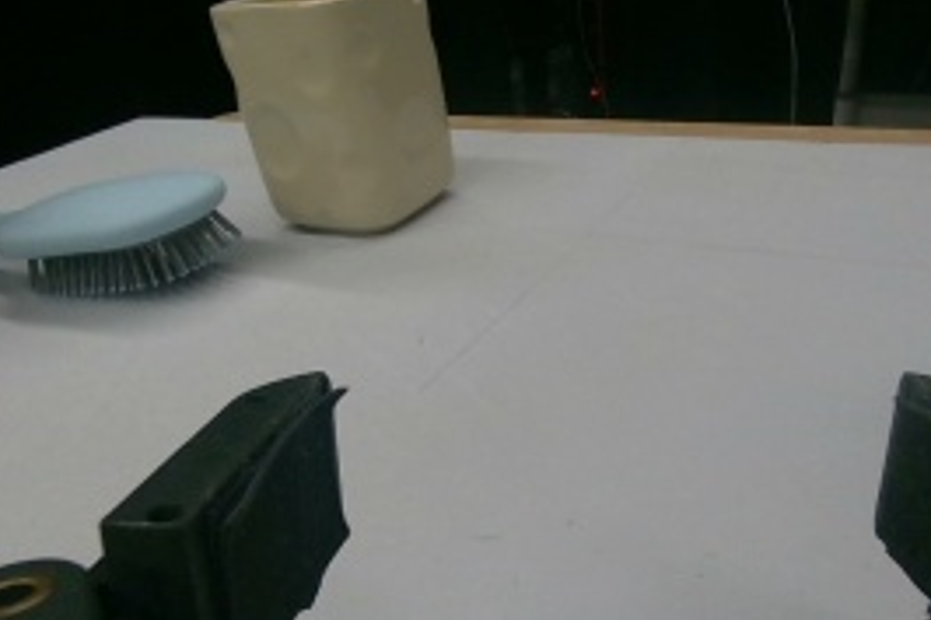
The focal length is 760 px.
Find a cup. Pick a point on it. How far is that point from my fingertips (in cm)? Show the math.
Where the fingertips would meet: at (608, 443), depth ≈ 11.2 cm
Cup: at (323, 40), depth ≈ 32.4 cm
Ahead = object depth − fingertip depth = 32.4 − 11.2 = 21.2 cm
Right of the fingertips ≈ -10.5 cm
Down from the fingertips ≈ -16.0 cm
Total distance = √(ahead² + right² + down²) = √(21.2² + (-10.5)² + (-16.0)²) = 28.6 cm
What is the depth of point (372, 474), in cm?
22.5
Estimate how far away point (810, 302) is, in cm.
28.1
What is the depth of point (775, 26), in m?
1.55
